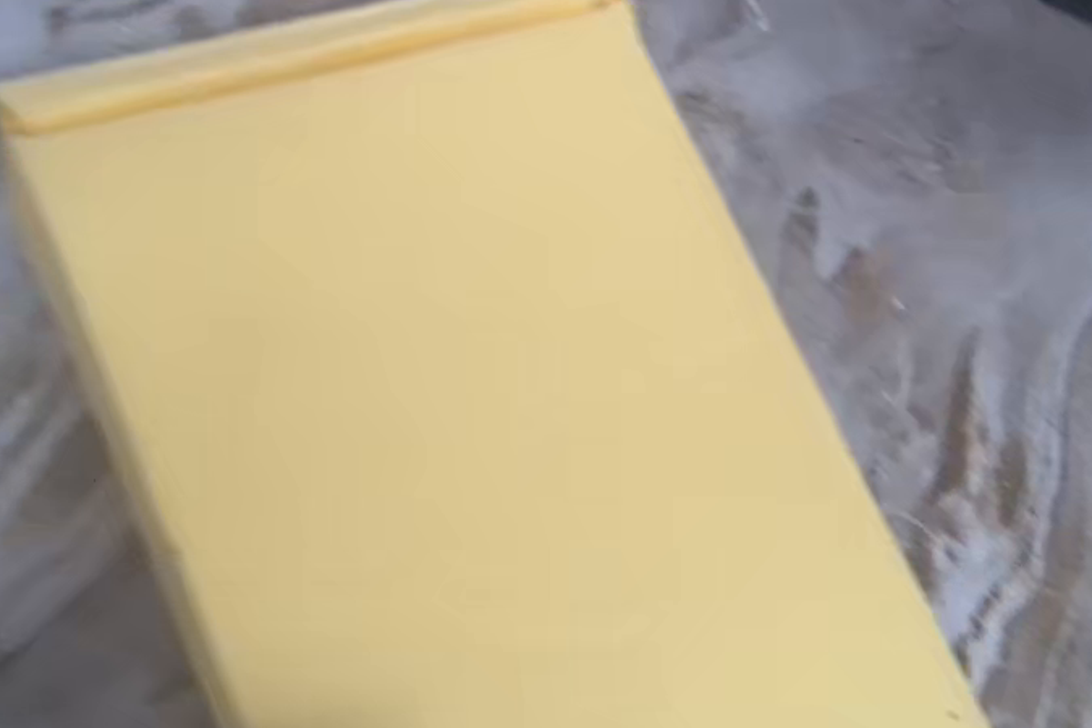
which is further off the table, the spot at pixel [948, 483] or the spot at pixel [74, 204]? The spot at pixel [74, 204]
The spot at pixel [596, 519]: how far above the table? 44 mm
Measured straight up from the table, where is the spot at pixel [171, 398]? 43 mm
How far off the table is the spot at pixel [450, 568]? 44 mm
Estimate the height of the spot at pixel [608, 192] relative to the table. 43 mm
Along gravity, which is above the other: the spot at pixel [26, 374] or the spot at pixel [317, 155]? The spot at pixel [317, 155]
